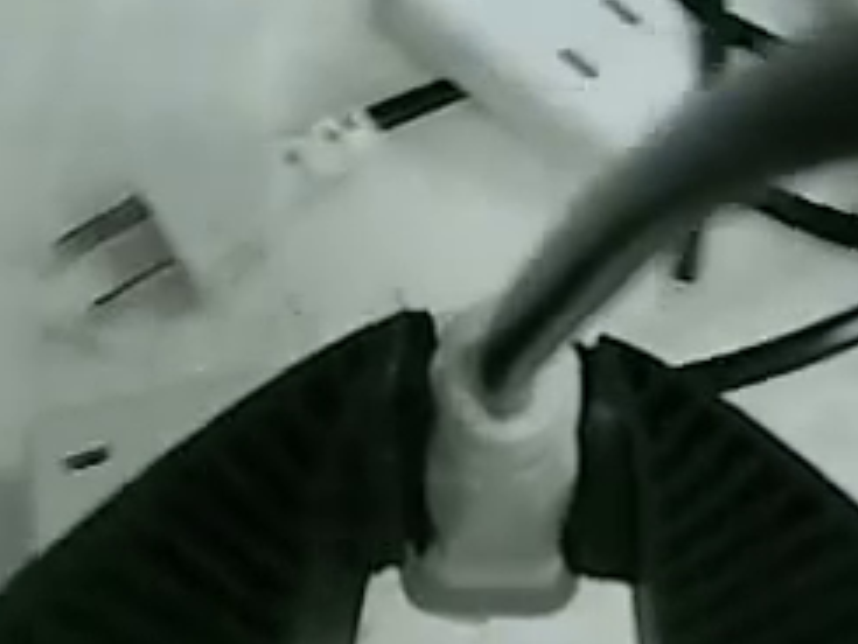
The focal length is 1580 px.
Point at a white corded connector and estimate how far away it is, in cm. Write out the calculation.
Location: (499, 463)
Opposite edges: (427, 459), (573, 480)
Size in the image = sqrt((573 - 427)^2 + (480 - 459)^2) = 148 px
Actual size: about 1.2 cm
Distance = focal length * actual size / size in the image = 1580 * 1.2 / 148 = 12.8 cm
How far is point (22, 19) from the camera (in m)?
0.27
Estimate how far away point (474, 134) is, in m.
0.26
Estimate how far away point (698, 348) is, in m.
0.24
